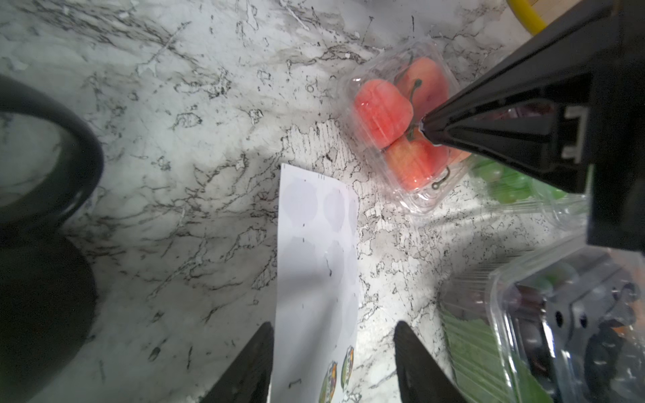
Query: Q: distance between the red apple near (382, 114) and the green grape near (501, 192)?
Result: 147 millimetres
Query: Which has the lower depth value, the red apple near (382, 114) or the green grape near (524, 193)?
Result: the red apple
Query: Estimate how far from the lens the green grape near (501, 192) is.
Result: 206 millimetres
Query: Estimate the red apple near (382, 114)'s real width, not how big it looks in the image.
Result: 36 millimetres
